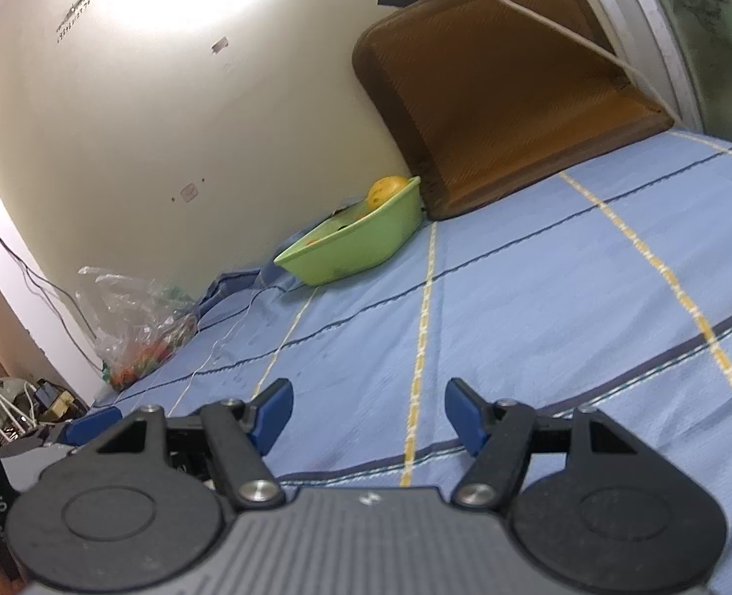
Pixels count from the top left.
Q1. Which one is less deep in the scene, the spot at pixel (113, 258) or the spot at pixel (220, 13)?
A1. The spot at pixel (220, 13).

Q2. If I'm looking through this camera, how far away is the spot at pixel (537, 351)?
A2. About 18.4 centimeters.

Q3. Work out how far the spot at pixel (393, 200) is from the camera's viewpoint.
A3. About 38.0 centimeters.

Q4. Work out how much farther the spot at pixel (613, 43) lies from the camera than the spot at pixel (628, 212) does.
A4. About 9.2 centimeters.

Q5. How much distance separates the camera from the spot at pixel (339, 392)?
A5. About 25.0 centimeters.

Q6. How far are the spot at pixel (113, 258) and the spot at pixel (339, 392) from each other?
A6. About 62.2 centimeters.

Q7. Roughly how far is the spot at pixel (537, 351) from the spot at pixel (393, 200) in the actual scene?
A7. About 24.5 centimeters.

